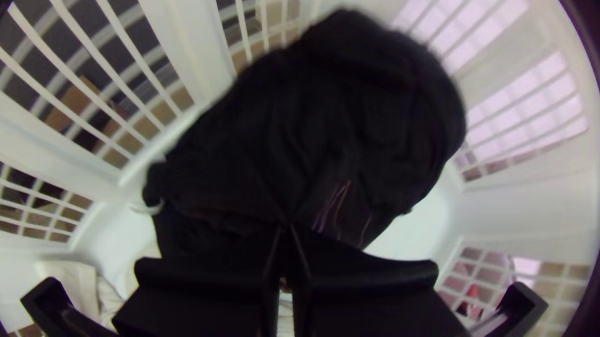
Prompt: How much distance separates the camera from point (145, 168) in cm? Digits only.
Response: 18.5

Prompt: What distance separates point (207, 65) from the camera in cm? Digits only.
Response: 15.9

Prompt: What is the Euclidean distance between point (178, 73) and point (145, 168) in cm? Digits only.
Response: 10.2

